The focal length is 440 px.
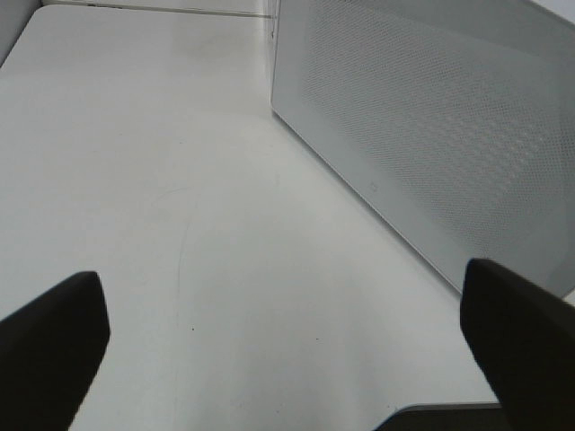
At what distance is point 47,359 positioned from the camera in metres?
0.094

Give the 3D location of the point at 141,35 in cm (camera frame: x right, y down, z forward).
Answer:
(-20.8, -23.1, 64.3)

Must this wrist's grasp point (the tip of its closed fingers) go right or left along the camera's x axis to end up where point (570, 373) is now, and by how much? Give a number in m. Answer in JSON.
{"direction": "right", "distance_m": 0.052}

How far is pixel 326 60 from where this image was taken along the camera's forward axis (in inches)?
16.48

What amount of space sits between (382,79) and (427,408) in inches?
10.33

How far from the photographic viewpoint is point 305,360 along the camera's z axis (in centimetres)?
36.0

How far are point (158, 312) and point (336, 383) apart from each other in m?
0.157

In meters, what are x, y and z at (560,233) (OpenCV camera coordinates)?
(0.178, 0.024, 0.290)

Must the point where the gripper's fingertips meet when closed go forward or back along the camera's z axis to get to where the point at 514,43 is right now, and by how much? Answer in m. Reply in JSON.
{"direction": "forward", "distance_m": 0.145}

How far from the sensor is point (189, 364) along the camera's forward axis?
0.351 m

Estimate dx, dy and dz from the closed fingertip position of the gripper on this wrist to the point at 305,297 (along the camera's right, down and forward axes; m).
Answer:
(0.017, 0.059, 0.274)

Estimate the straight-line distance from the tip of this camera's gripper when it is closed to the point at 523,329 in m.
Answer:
0.057

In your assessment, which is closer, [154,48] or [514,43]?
[514,43]

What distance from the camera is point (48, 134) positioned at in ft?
1.640

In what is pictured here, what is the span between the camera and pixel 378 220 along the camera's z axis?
45.9 centimetres

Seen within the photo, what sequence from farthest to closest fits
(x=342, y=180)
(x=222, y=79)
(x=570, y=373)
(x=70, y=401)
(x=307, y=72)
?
(x=222, y=79), (x=342, y=180), (x=307, y=72), (x=70, y=401), (x=570, y=373)

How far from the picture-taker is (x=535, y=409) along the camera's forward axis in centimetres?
9.3

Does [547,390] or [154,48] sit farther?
[154,48]

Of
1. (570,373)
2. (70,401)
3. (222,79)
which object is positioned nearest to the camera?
(570,373)

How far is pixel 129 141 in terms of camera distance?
1.651ft

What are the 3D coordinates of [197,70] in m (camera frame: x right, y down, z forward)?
(-0.119, -0.169, 0.599)

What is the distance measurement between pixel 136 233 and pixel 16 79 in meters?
0.296

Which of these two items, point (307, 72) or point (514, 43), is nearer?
point (514, 43)

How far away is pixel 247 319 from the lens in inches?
14.89

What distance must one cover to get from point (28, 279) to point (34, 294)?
0.017m

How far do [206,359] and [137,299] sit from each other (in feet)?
0.267

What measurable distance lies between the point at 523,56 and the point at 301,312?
254 millimetres
